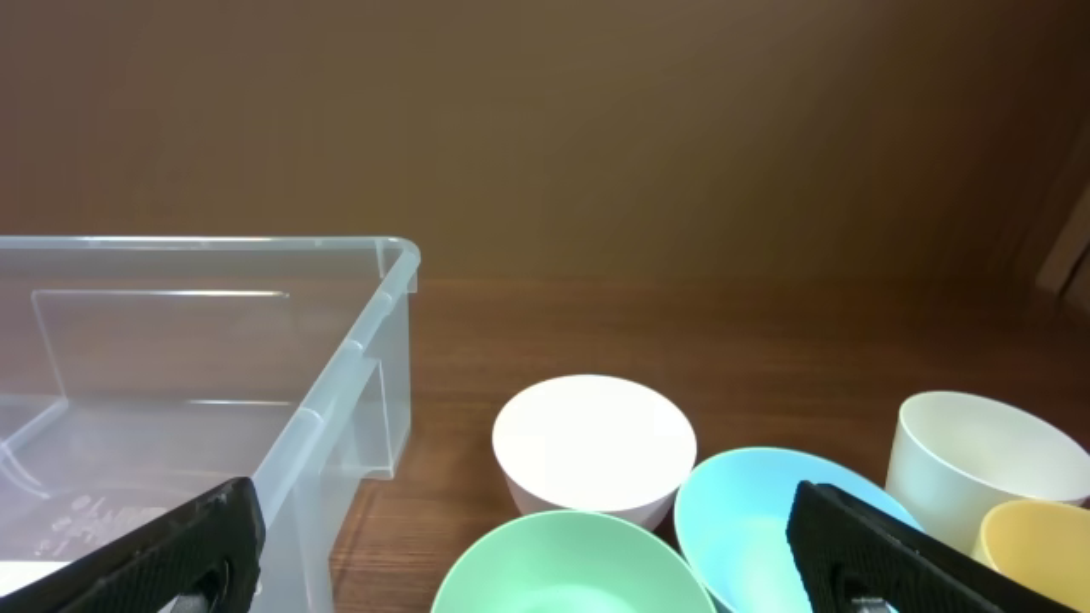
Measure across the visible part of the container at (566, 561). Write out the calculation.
Physical size ≈ 10.3 cm
Edges: (457, 561), (683, 561)
Size in pixels = 683 - 457 = 226 px
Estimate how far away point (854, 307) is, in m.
0.576
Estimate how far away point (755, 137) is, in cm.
56.9
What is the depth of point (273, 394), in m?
0.425
